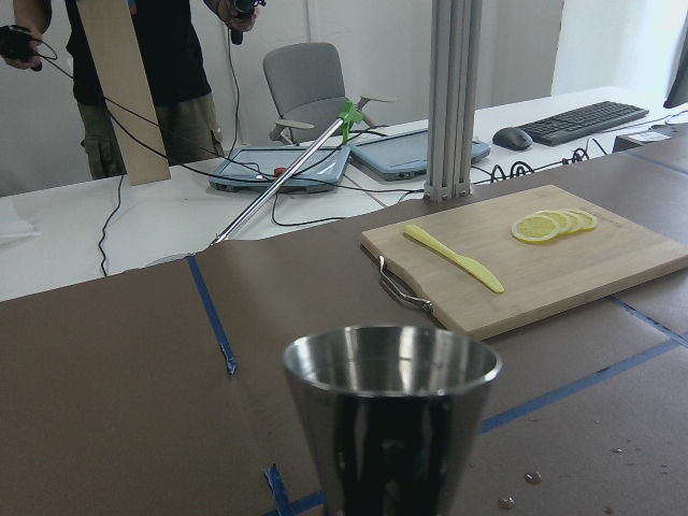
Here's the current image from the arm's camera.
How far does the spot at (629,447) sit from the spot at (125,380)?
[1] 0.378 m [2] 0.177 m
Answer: 1
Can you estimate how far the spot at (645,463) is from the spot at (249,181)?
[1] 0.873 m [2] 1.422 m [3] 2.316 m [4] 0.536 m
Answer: 1
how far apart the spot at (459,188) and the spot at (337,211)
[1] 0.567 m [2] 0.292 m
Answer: 2
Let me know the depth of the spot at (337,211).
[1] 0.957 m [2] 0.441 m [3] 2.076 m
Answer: 1
